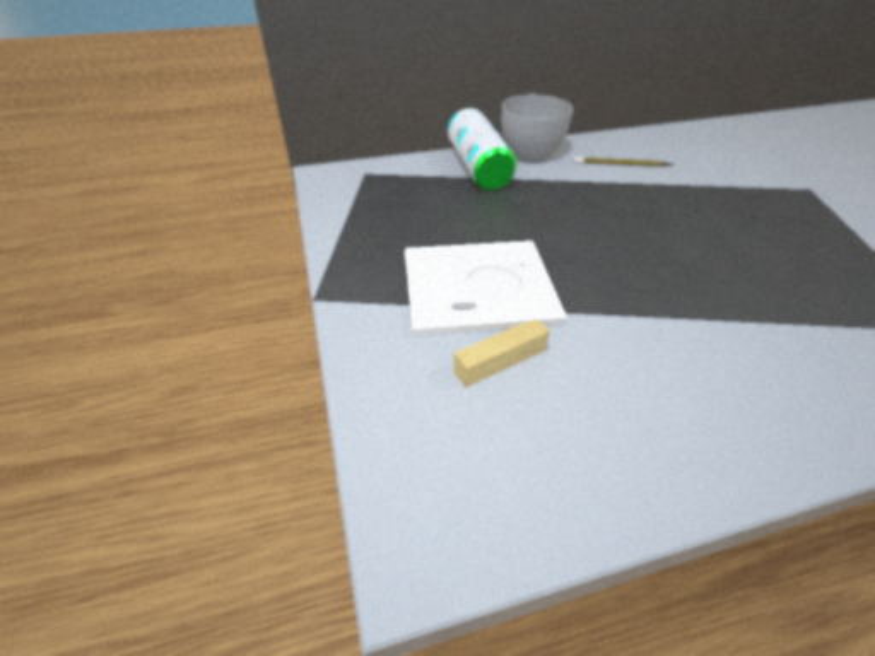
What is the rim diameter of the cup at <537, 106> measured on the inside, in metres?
0.086 m.
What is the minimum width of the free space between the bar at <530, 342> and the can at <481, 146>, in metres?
0.245 m.
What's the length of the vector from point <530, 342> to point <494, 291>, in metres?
0.084 m.
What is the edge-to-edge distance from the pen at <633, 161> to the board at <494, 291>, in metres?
0.216 m.
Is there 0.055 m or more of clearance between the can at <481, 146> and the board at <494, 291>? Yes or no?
Yes.
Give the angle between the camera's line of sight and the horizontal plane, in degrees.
43 deg.
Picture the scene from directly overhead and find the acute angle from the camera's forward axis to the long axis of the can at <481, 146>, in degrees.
12 deg.
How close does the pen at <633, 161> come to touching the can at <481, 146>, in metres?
0.101 m.
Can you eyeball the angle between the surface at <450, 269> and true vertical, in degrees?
90 deg.
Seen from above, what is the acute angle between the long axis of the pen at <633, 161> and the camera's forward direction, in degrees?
84 deg.
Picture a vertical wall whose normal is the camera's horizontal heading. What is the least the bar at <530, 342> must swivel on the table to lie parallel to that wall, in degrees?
30 deg.
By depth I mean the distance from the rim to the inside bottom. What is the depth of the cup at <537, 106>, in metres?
0.059 m.
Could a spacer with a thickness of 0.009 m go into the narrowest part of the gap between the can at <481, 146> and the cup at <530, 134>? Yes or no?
Yes.
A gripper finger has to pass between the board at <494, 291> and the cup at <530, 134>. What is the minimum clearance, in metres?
0.189 m.
